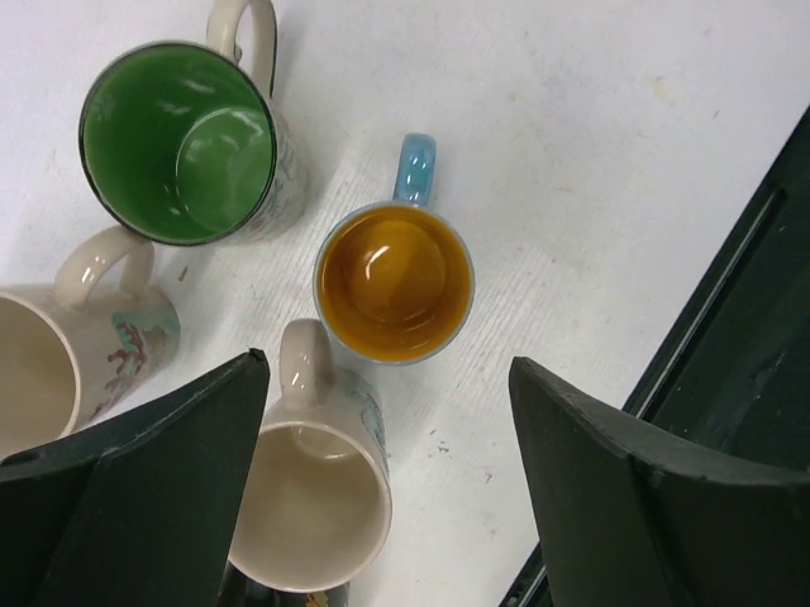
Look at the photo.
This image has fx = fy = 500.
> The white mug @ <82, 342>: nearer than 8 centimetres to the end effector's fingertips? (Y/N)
N
